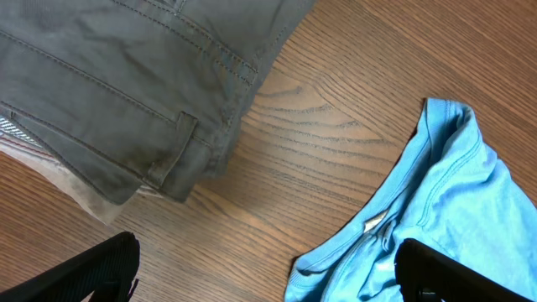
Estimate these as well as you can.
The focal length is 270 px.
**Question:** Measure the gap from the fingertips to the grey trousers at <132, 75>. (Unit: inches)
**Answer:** 4.9in.

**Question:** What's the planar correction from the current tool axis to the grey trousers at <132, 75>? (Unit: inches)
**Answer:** 3.0in to the left, 1.7in up.

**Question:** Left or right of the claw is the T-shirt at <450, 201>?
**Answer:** Right.

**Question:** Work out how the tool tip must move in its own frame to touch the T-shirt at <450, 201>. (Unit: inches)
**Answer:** 6.8in to the right, 3.3in down, 5.5in forward.

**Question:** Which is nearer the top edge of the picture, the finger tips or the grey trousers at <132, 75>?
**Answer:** The grey trousers at <132, 75>.

